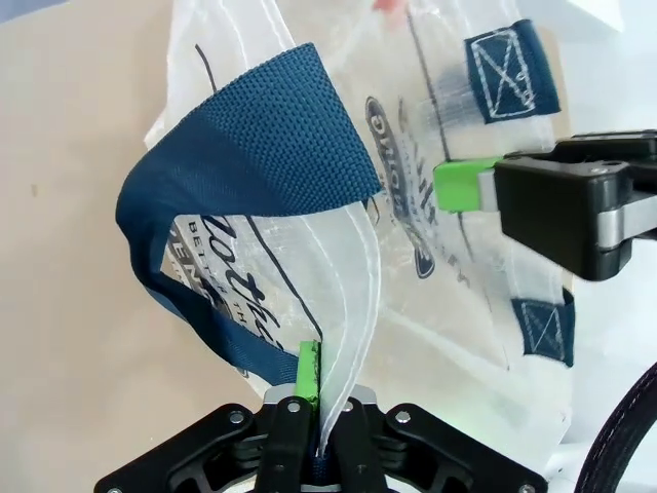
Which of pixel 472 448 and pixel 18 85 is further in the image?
pixel 18 85

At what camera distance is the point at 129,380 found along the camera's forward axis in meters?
0.356

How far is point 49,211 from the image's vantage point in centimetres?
30.9

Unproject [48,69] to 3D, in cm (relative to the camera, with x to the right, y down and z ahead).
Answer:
(-28.9, -19.7, 28.4)

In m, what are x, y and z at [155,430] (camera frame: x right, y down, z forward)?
(-0.191, 0.204, 0.369)

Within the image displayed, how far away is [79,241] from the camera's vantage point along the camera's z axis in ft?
1.074

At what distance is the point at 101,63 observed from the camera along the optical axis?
309 millimetres

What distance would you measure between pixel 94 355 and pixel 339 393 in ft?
1.143

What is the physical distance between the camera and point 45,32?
0.881 feet

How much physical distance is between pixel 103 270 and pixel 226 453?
32.5 cm

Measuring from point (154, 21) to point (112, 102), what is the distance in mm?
100

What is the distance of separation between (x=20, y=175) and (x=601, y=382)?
3.581ft

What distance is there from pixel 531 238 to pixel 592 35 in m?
0.774

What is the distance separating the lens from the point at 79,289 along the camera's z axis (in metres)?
0.330

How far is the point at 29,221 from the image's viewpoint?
0.984 feet

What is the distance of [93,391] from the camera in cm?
34.0

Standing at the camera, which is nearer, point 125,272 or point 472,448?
point 472,448

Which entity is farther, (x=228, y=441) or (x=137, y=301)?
(x=137, y=301)

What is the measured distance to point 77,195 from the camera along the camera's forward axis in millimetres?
322

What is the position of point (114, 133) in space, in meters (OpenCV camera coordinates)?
(-0.213, -0.125, 0.330)

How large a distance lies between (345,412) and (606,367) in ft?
2.840
